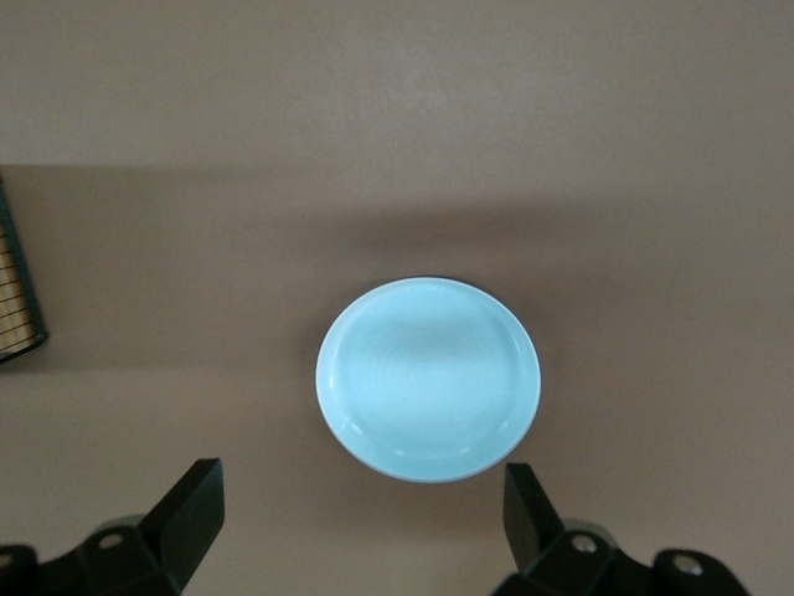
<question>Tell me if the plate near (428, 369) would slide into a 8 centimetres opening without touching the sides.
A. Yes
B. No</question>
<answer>B. No</answer>
